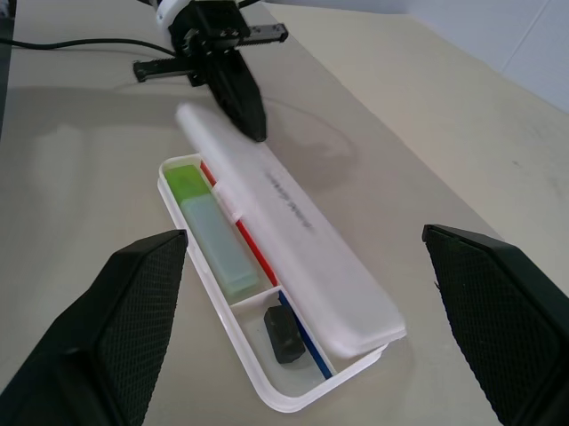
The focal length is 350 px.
1. If I'm looking through this camera, how far away is the pale green marker at pixel (209, 229)? Answer in a sentence.
From where the picture was taken, the pale green marker at pixel (209, 229) is about 241 mm away.
2. How much distance separates the camera from the small black block at pixel (284, 335)? Answer in a sentence.
The estimated depth of the small black block at pixel (284, 335) from the camera is 199 mm.
3. Pixel (364, 274) is how far from the camera? Answer in a sentence.
Pixel (364, 274) is at a depth of 223 mm.
4. From the camera's point of view, how much farther is pixel (348, 340) than pixel (530, 279)? Answer in a sentence.
Pixel (348, 340) is more remote from the camera than pixel (530, 279) by 126 mm.
5. farther from camera: pixel (445, 209) or pixel (318, 395)? Answer in a sentence.
Between pixel (445, 209) and pixel (318, 395), the object deeper in the scene is pixel (445, 209).
6. Pixel (271, 235) — depth? Answer in a sentence.
The distance from the camera to pixel (271, 235) comes out to 231 mm.
7. Compute the depth of pixel (304, 216) in camera coordinates. Answer in a sentence.
In this image, the depth of pixel (304, 216) is roughly 245 mm.
